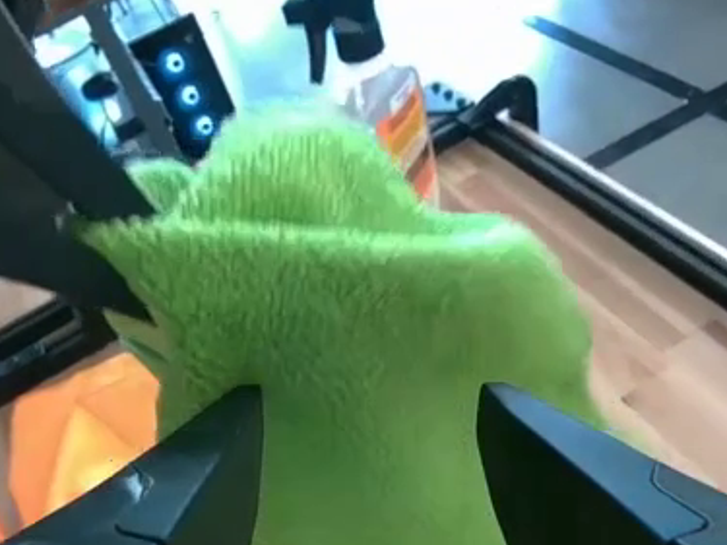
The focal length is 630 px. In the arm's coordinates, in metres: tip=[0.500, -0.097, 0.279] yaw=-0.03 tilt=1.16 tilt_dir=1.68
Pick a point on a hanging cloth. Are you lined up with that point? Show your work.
Hanging cloth: at (347, 274)
Where the gripper would land if lowered straight down: (391, 430)
Error right in the image ≈ 0.001 m
Error up in the image ≈ 0.011 m
Image right, in the arm's axes = (cos(yaw), sin(yaw)) = (cos(-0.03), sin(-0.03)) = (1.000, -0.030)
Image up, in the arm's axes = (-sin(yaw), cos(yaw)) = (0.030, 1.000)
Move = error right × image right + error up × image up = 0.001 × (1.000, -0.030) + 0.011 × (0.030, 1.000) = (0.001, 0.011) m
Target = tip + move = (0.500, -0.097) + (0.001, 0.011) = (0.501, -0.086) m
Length of the move = √(0.001² + 0.011²) = 0.011 m
Lined up (within 0.02 m)? 0.011 < 0.02, so yes
